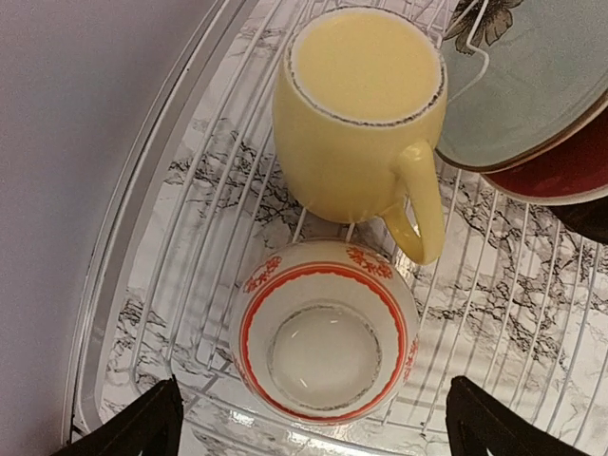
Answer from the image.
<question>what is distance of the red-and-white bowl at (323,332) to the camera
In cm, please. Digits only.</question>
<answer>12.9</answer>
<question>Say which is more distant from the camera: the spot at (481,125) or the spot at (412,182).</question>
<answer>spot at (481,125)</answer>
<question>How do the spot at (148,438) and the spot at (130,318) compare, which is closer to the camera?</question>
<answer>spot at (148,438)</answer>
<question>What's the spatial distance between the spot at (481,208) and the red-and-white bowl at (323,332)? In cm, please. Digits only.</question>
<answer>16.2</answer>
<question>I want to know how far the spot at (220,316) is from the camera. In cm, please. Digits only.</question>
<answer>21.7</answer>
<question>Depth of the spot at (310,234) from the viewer? In cm, please. Digits only.</question>
<answer>22.0</answer>
